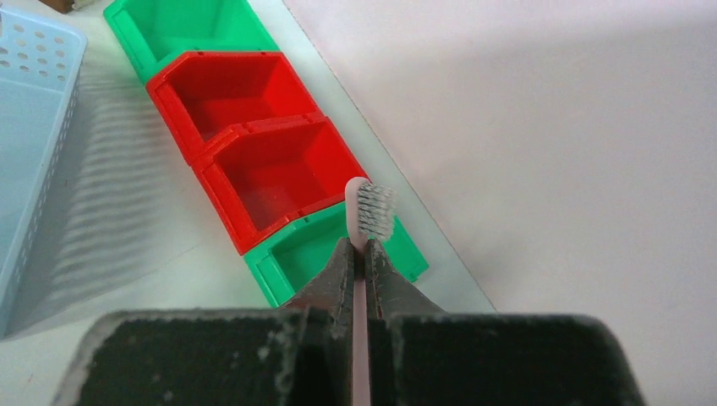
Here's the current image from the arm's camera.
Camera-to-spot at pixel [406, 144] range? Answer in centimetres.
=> 65
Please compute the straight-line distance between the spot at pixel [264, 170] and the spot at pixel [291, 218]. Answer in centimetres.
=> 14
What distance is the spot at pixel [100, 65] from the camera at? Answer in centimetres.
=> 44
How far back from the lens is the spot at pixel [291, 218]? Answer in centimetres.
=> 38
